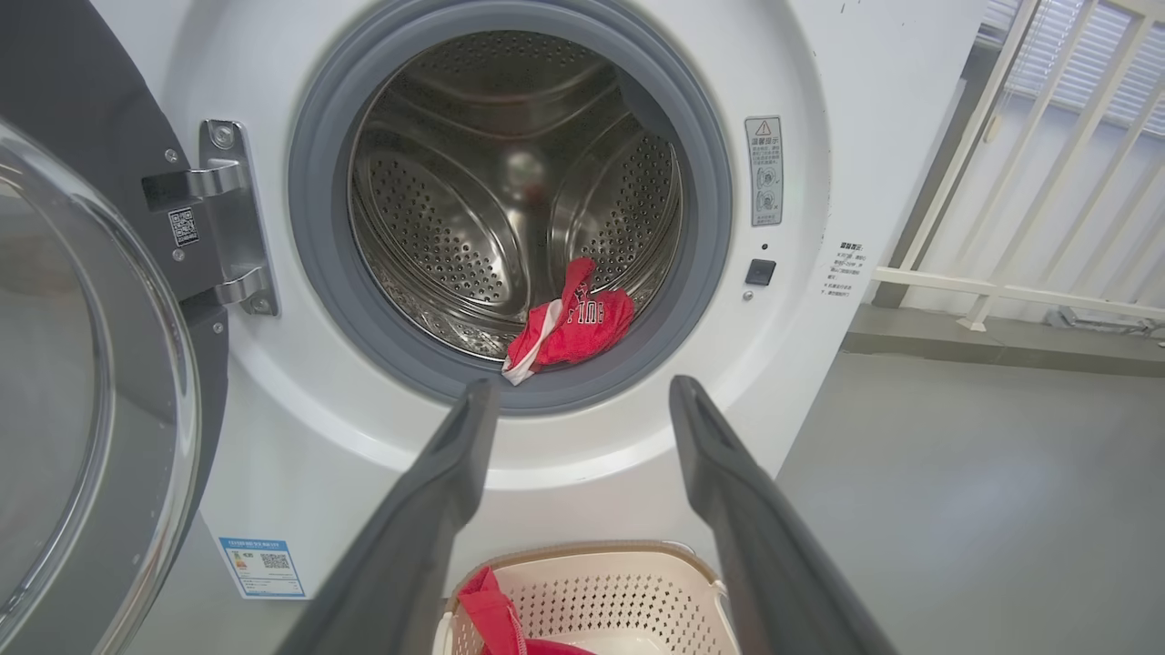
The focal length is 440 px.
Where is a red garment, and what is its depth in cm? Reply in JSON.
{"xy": [576, 326], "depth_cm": 45.4}
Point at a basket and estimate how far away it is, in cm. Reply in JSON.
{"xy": [624, 597], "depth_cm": 53.5}
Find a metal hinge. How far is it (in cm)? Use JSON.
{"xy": [220, 183], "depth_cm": 28.0}
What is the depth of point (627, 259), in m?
0.721
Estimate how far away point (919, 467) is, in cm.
94.0
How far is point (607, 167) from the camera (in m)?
0.646
